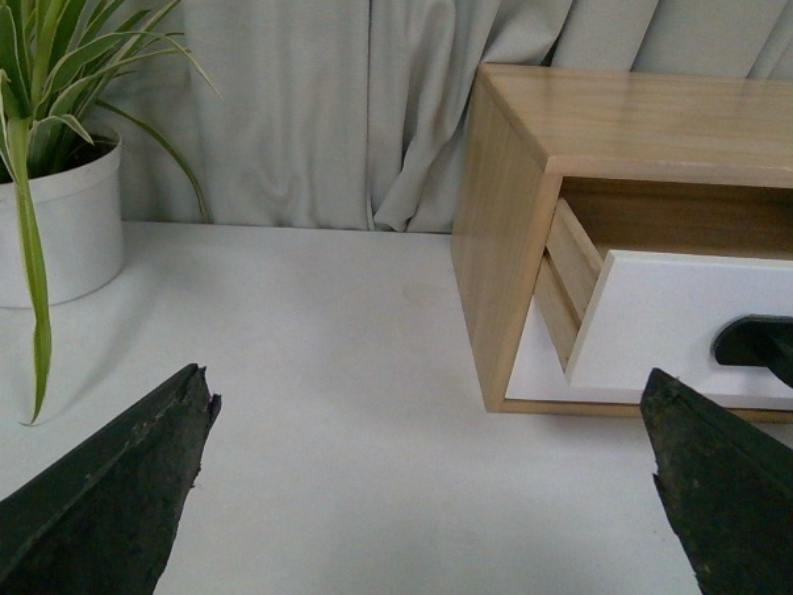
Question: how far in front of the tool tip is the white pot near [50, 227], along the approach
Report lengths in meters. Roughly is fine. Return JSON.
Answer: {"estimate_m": 0.33}

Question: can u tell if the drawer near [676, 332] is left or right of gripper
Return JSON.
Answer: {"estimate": "right"}

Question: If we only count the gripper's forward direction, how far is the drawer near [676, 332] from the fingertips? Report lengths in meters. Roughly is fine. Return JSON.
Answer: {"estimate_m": 0.12}

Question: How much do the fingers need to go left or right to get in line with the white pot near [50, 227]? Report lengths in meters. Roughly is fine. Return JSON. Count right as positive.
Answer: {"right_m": -0.28}

